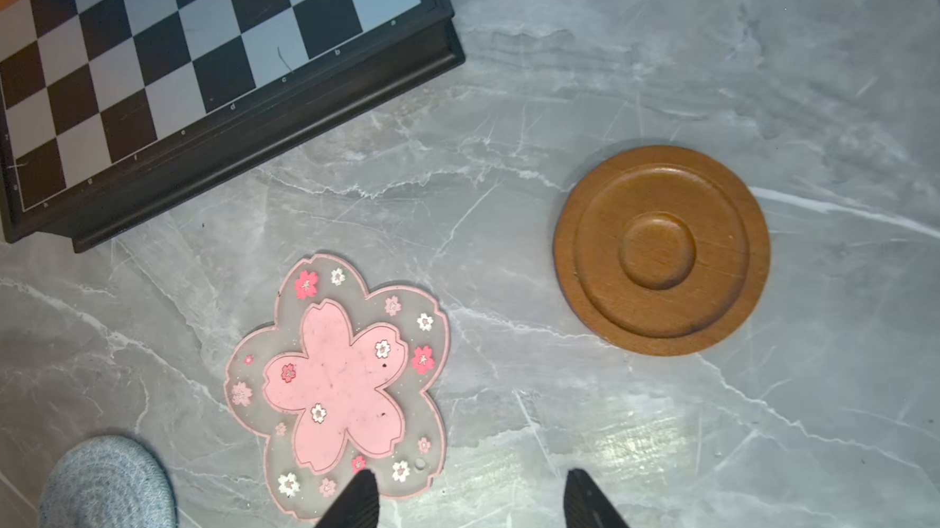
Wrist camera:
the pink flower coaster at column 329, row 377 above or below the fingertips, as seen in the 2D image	Above
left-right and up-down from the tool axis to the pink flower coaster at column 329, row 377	Left: 3.4 in; down: 2.5 in
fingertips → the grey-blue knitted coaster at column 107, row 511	11.7 in
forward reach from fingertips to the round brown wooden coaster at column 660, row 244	4.9 in
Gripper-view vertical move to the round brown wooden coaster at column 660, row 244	Up
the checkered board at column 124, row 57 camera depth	9.0 in
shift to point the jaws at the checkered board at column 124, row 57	Left: 8.6 in; up: 4.2 in
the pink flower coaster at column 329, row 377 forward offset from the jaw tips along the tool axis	4.6 in
